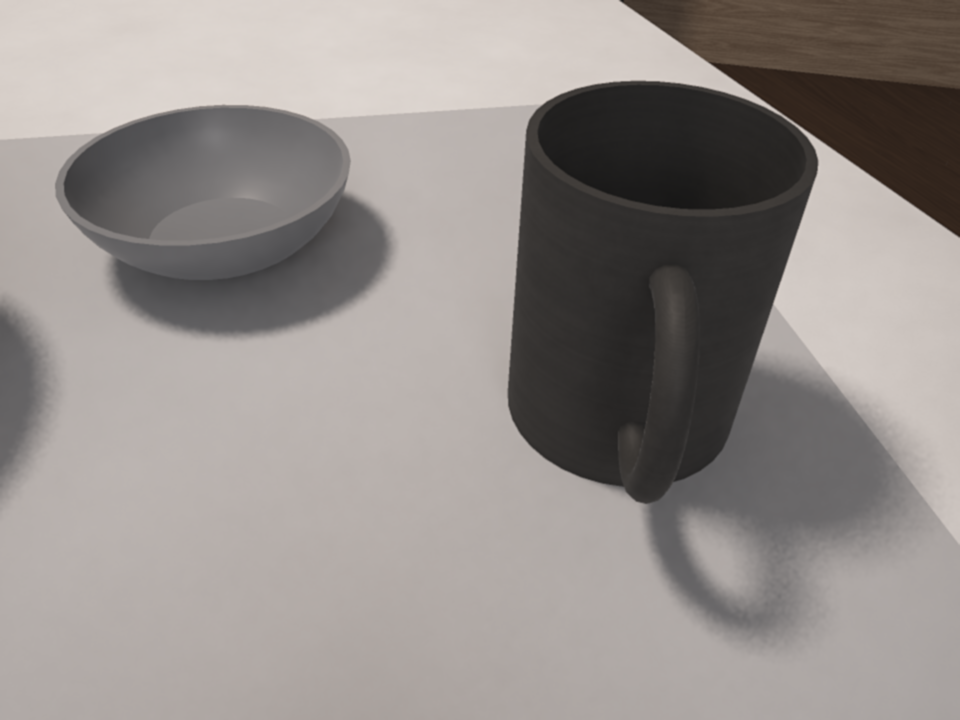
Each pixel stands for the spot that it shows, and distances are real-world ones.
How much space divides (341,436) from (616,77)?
319 mm

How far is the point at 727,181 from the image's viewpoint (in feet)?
0.82

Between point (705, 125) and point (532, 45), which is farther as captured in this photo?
point (532, 45)

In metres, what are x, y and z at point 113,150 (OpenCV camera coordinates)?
(-0.152, -0.087, 0.341)

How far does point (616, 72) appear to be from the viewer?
0.49 m

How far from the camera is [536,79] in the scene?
18.92 inches

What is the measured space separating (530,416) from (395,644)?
81mm

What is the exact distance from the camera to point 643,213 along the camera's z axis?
19.0 centimetres

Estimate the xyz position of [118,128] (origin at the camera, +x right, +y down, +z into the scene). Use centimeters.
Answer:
(-15.1, -9.7, 34.3)

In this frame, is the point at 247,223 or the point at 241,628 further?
the point at 247,223

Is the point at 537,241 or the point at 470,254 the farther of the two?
the point at 470,254

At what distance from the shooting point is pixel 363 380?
284 millimetres

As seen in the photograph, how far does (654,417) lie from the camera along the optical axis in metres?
0.18

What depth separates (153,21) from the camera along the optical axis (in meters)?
0.53

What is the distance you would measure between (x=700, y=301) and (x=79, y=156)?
253mm

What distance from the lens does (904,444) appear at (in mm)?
270

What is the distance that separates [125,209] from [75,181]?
24 millimetres
